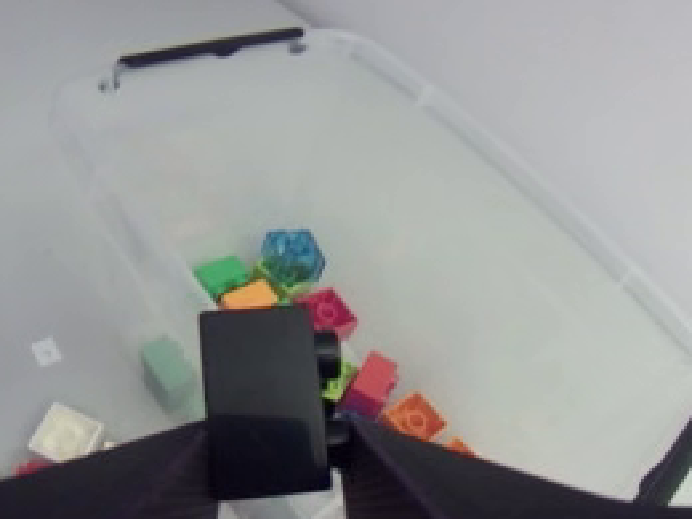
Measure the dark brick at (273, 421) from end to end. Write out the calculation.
True size ≈ 3.4 cm
Edges: (264, 309), (280, 497)
Size in pixels = √((280 − 264)² + (497 − 309)²) = 189 px
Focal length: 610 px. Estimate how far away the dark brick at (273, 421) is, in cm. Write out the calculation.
Depth = focal length × true size / size in pixels = 610 × 3.4 / 189 = 11.0 cm
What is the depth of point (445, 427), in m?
0.353
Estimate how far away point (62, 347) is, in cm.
36.2
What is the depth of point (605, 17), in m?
0.448
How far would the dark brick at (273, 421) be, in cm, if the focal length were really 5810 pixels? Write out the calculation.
Depth = focal length × true size / size in pixels = 5810 × 3.4 / 189 = 104.5 cm
